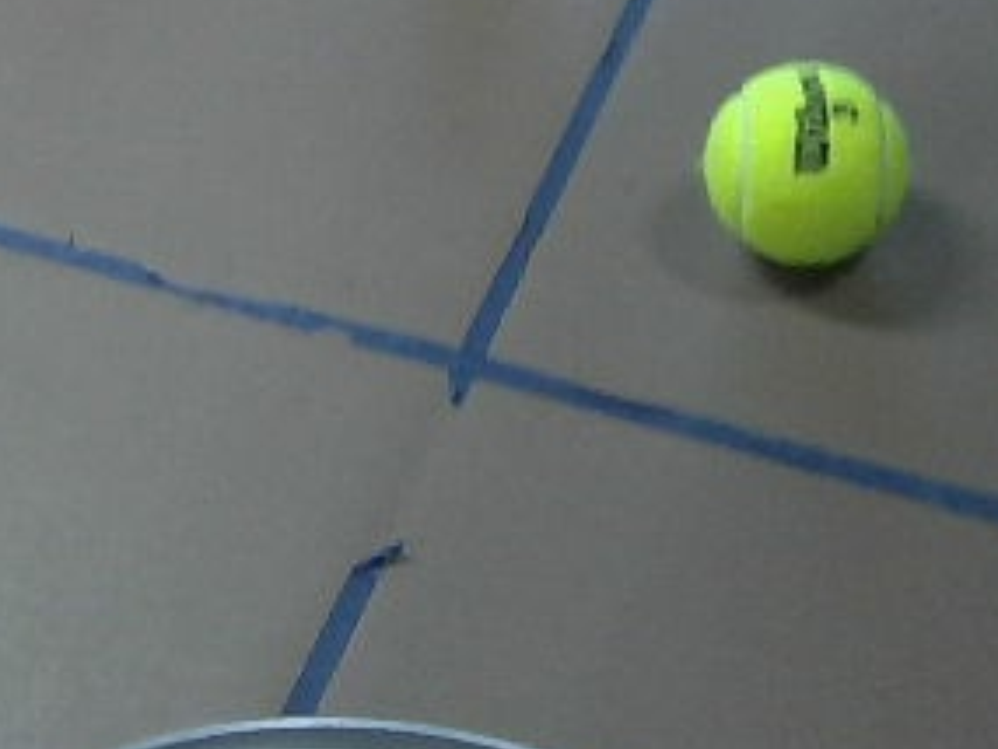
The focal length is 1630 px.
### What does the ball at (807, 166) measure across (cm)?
6.7

